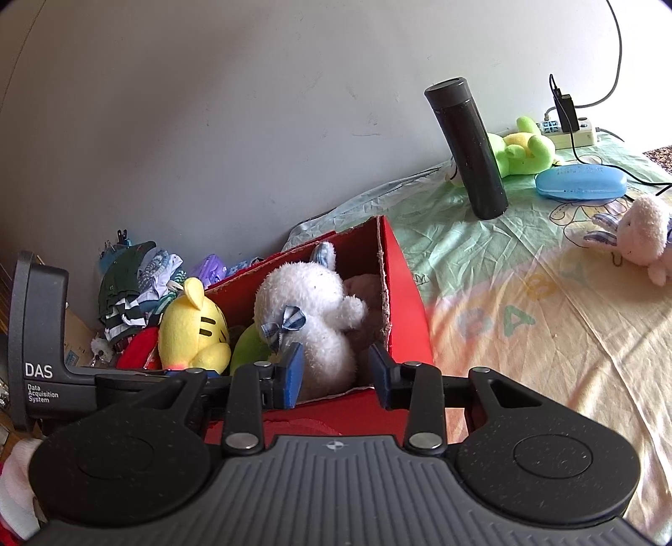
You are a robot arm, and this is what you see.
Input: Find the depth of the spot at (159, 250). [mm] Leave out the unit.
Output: 806
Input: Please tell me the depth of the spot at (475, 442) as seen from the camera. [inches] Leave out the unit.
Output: 2.1
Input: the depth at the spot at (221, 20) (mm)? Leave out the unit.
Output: 492
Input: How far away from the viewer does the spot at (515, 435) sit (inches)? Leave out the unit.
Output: 2.1
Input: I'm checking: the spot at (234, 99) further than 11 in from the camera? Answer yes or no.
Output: Yes.
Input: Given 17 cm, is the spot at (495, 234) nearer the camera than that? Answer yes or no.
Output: No.
